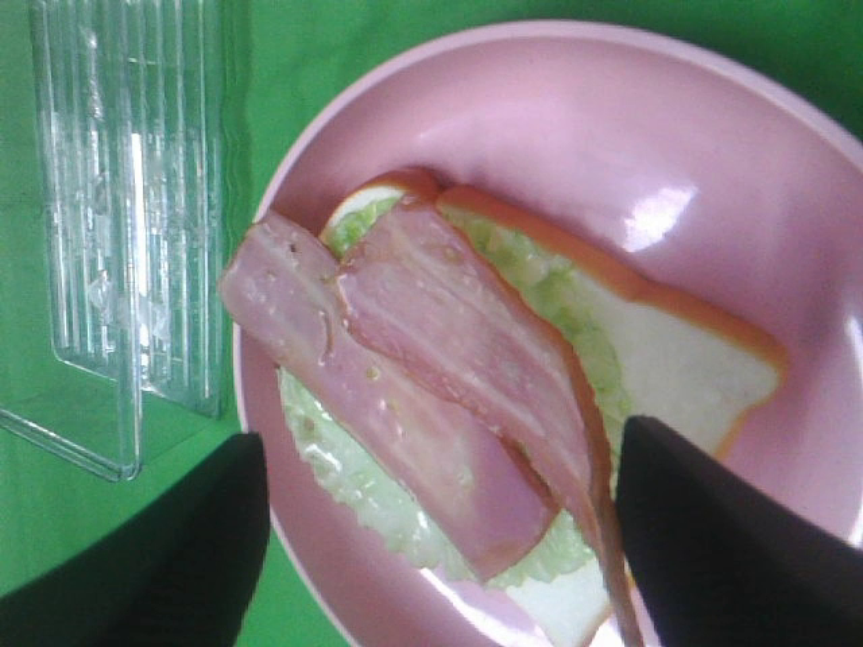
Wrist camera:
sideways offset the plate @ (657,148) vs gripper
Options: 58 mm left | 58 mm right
58 mm right
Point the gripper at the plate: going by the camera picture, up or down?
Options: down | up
up
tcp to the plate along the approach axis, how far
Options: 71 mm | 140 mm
71 mm
